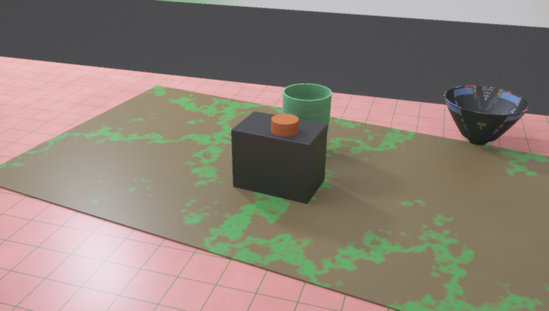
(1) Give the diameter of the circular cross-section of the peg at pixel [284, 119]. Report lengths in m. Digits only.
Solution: 0.03
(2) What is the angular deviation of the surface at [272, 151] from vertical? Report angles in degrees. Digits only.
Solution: 0
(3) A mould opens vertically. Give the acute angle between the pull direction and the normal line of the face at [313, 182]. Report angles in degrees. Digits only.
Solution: 90
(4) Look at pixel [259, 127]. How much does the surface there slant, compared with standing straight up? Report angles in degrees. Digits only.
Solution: 90
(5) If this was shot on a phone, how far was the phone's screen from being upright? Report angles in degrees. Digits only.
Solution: 27
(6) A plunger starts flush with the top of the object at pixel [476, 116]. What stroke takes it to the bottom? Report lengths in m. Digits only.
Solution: 0.05
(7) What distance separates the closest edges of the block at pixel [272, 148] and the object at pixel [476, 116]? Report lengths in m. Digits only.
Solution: 0.18
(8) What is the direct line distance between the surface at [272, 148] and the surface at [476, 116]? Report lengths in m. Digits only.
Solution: 0.26
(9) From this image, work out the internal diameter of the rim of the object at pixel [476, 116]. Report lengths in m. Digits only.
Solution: 0.10
